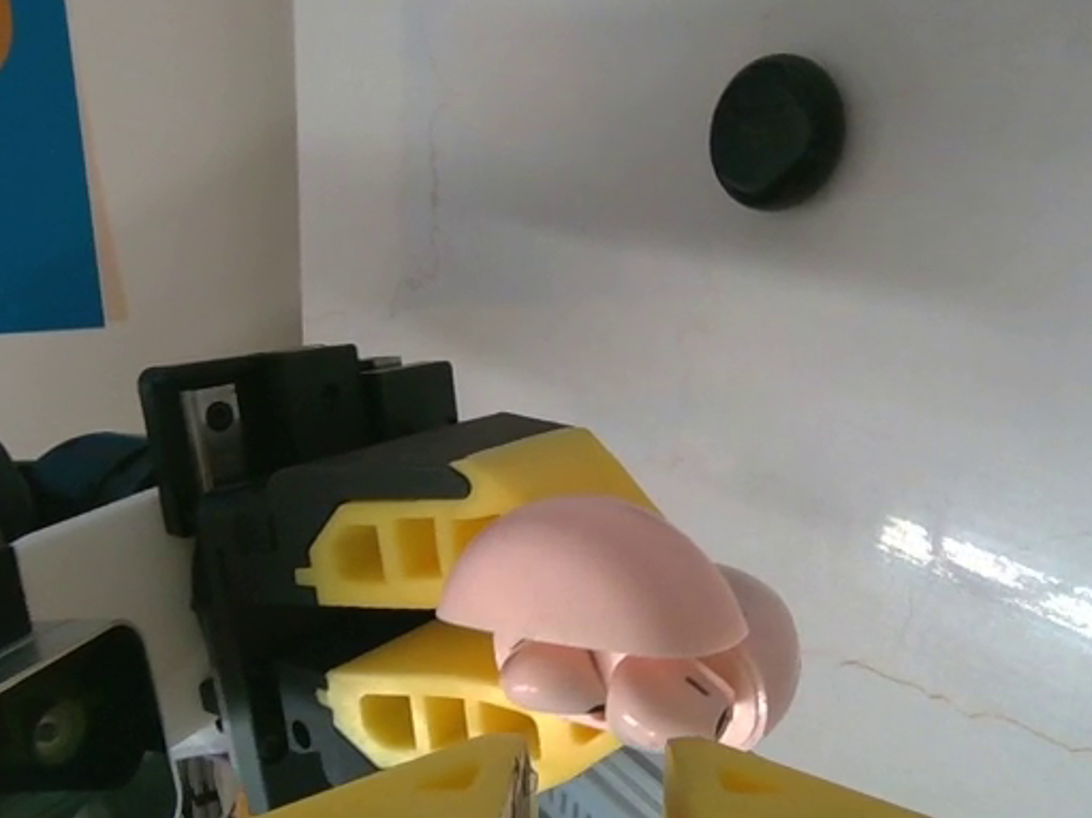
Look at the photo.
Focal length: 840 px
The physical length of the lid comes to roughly 4.0 centimetres.
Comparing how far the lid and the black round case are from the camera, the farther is the black round case.
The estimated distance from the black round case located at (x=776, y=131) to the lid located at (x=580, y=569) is 21.4 centimetres.
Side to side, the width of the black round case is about 4.6 centimetres.
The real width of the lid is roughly 2.1 centimetres.
